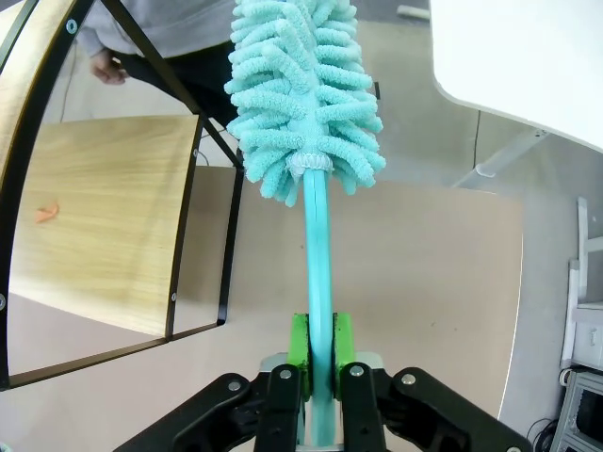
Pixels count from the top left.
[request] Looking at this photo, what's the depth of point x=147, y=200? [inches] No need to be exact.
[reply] 11 in
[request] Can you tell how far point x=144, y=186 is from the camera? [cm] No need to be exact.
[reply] 28 cm
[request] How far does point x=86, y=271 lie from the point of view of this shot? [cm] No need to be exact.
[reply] 27 cm
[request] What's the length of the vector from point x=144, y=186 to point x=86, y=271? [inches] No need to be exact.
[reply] 4 in
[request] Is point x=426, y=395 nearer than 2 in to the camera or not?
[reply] nope
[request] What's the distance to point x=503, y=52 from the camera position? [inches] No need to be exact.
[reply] 18 in
